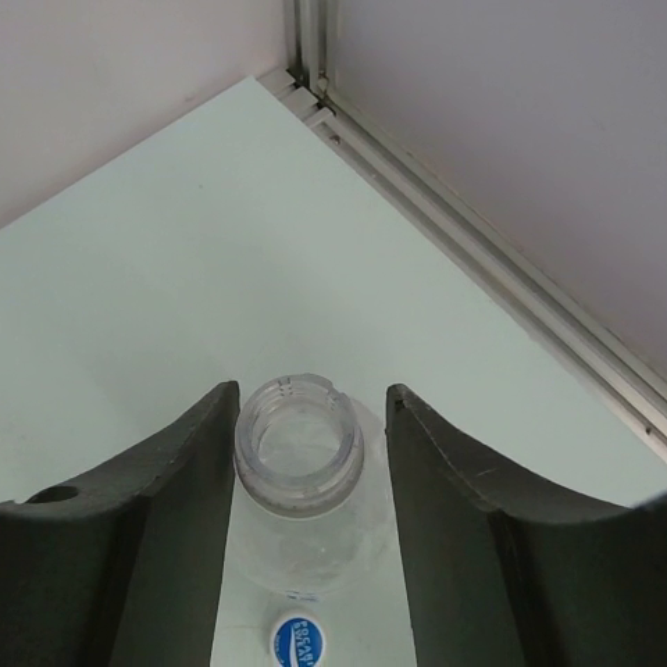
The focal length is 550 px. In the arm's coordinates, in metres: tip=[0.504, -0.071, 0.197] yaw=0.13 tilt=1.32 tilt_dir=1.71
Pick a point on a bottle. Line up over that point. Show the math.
Bottle: at (314, 500)
Where the gripper would land: (311, 398)
Offset right in the picture ≈ 0.001 m
Offset up in the picture ≈ -0.028 m
Picture right, in the arm's axes = (cos(yaw), sin(yaw)) = (cos(0.13), sin(0.13)) = (0.992, 0.130)
Picture up, in the arm's axes = (-sin(yaw), cos(yaw)) = (-0.130, 0.992)
Move = offset right × picture right + offset up × picture up = 0.001 × (0.992, 0.130) + (-0.028) × (-0.130, 0.992) = (0.005, -0.028) m
New position = tip + move = (0.504, -0.071) + (0.005, -0.028) = (0.509, -0.099) m
Distance to move = √(0.005² + (-0.028)²) = 0.028 m
Lined up before moving (within 0.02 m)? 0.028 ≥ 0.02, so no
